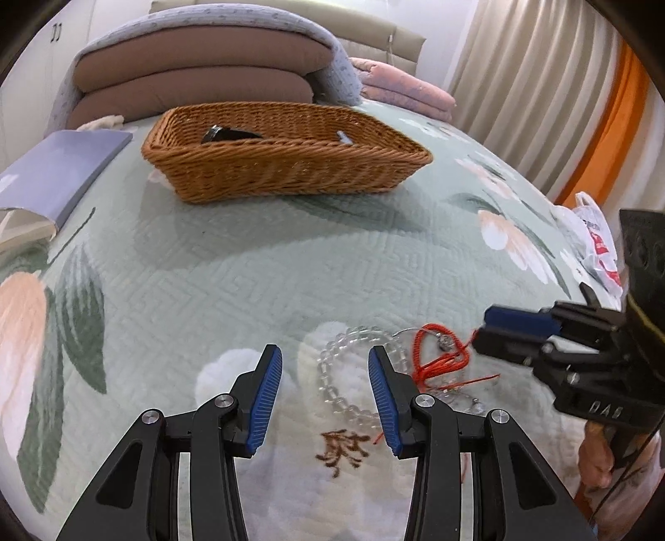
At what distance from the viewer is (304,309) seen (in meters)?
0.158

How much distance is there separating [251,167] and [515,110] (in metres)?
2.016

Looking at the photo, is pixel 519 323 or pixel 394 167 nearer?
pixel 519 323

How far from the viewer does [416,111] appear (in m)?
1.103

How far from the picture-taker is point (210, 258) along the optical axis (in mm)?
166

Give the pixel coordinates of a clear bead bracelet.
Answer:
[333,377]

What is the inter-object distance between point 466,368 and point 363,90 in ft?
4.353

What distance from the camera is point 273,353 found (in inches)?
4.43

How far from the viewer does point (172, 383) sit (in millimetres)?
108

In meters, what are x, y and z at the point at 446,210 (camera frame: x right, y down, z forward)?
(0.155, -0.096, 0.301)

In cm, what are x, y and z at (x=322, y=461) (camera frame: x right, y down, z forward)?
(-0.2, 8.5, 10.2)

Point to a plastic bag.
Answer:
[594, 241]

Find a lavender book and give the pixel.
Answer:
(62, 171)

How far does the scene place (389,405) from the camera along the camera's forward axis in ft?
0.263

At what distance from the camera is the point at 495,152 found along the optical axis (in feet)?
4.624

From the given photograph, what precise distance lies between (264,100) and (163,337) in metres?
0.574

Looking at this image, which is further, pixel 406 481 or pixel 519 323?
pixel 519 323

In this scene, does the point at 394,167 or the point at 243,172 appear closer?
the point at 243,172

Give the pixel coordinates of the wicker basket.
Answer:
(287,175)

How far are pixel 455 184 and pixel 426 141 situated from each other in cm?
29.3

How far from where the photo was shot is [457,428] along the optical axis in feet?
0.203

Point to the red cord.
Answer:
[441, 360]
